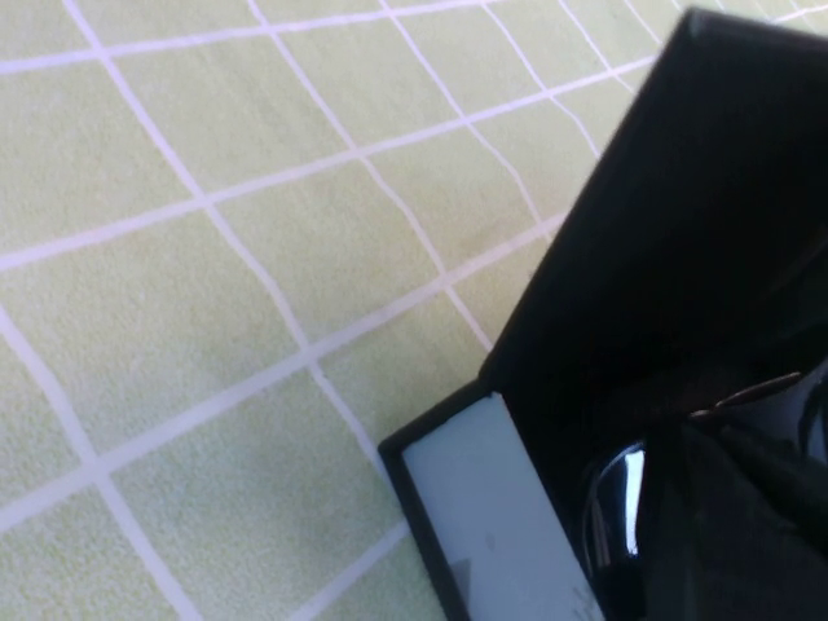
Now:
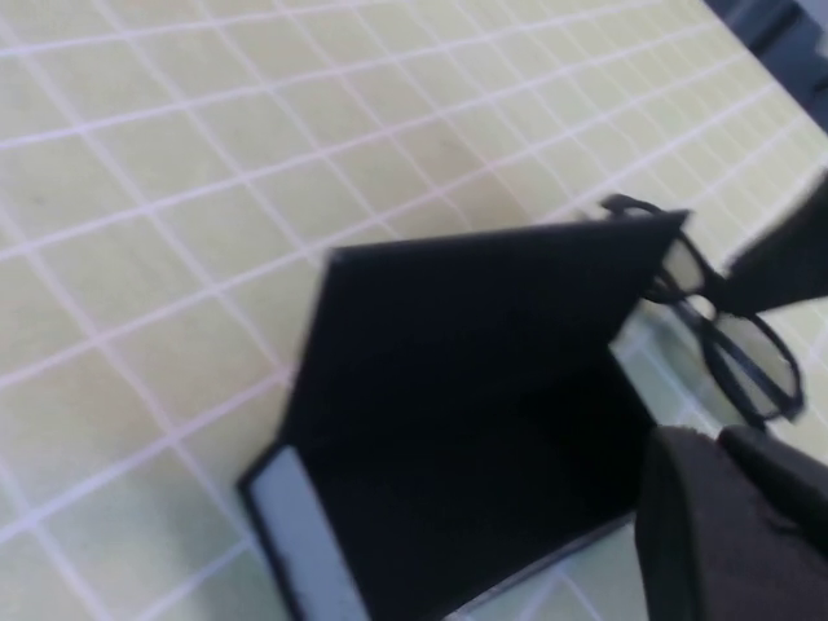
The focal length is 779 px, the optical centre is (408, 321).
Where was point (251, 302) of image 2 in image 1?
[404, 176]
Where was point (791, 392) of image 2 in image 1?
out of view
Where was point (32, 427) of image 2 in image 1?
[111, 319]
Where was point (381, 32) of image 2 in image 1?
out of view
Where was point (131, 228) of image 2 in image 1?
[244, 51]
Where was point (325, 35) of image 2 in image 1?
out of view
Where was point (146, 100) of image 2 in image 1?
out of view
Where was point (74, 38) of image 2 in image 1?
out of view
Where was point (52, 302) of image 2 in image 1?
[137, 136]
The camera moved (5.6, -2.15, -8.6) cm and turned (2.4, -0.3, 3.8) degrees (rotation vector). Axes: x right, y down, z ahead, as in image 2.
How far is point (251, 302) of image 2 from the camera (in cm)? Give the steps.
Same point in image 1: (404, 176)
Lens distortion: small
Without the rotation = (404, 176) rotated by (-2.4, 0.3, -3.8) degrees = (400, 210)
Parallax in x = 400 − 251 = 149 px
Pixels from centre = 400 − 408 = -8 px
Depth = (focal length × move right − pixels from centre × move ahead) ÷ parallax = (779 × 5.6 − (-8) × (-8.6)) ÷ 149 = (4362.4 − 68.8) ÷ 149 = 4293.6 ÷ 149 = 28.8 cm
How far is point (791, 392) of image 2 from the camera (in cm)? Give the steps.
Same point in image 1: out of view, so can't triangulate
Depth ≈ 46.2 cm
